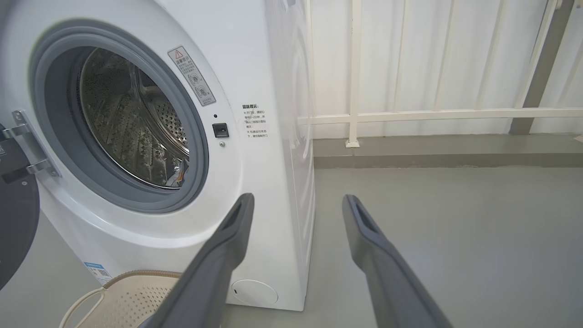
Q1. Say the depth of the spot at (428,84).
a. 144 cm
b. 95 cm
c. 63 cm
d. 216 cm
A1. b

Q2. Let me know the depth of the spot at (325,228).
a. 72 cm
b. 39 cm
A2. a

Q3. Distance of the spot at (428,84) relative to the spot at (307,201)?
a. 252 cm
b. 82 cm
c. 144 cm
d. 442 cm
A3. b

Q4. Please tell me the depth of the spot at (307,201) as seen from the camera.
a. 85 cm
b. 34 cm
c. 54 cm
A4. c

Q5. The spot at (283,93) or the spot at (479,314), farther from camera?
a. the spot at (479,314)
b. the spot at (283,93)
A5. a

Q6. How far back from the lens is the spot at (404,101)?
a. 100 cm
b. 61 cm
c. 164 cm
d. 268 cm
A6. a

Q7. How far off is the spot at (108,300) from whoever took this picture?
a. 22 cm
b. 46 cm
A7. b

